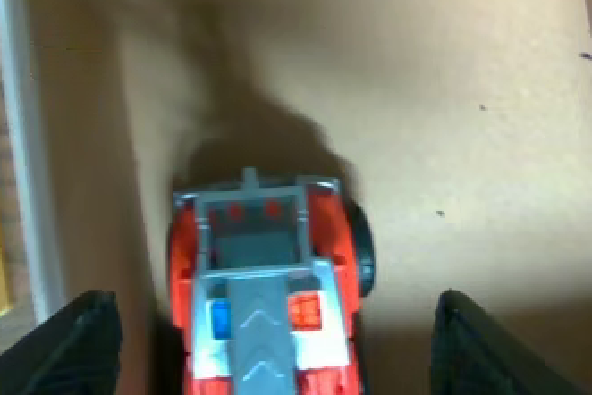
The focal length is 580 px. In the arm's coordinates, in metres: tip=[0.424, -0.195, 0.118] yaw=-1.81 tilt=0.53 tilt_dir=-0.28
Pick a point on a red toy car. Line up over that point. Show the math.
Red toy car: at (272, 251)
Going straight down, the gripper lands at: (254, 259)
Error right in the picture ≈ 0.005 m
Error up in the picture ≈ 0.002 m
Picture right, in the arm's axes = (cos(yaw), sin(yaw)) = (cos(-1.81), sin(-1.81)) = (-0.237, -0.972)
Picture up, in the arm's axes = (-sin(yaw), cos(yaw)) = (0.972, -0.237)
Move = error right × picture right + error up × picture up = 0.005 × (-0.237, -0.972) + 0.002 × (0.972, -0.237) = (0.001, -0.005) m
New position = tip + move = (0.424, -0.195) + (0.001, -0.005) = (0.425, -0.200) m
Distance to move = √(0.001² + (-0.005)²) = 0.005 m
Lined up before the move (within 0.02 m)? 0.005 < 0.02, so yes
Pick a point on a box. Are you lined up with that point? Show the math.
Box: at (492, 25)
Going straight down, the gripper lands at: (254, 259)
Error right in the picture ≈ 0.091 m
Error up in the picture ≈ 0.079 m
Picture right, in the arm's axes = (cos(yaw), sin(yaw)) = (cos(-1.81), sin(-1.81)) = (-0.237, -0.972)
Picture up, in the arm's axes = (-sin(yaw), cos(yaw)) = (0.972, -0.237)
Move = error right × picture right + error up × picture up = 0.091 × (-0.237, -0.972) + 0.079 × (0.972, -0.237) = (0.055, -0.107) m
New position = tip + move = (0.424, -0.195) + (0.055, -0.107) = (0.479, -0.302) m
Distance to move = √(0.055² + (-0.107)²) = 0.120 m
Lined up (within 0.02 m)? 0.120 ≥ 0.02, so no
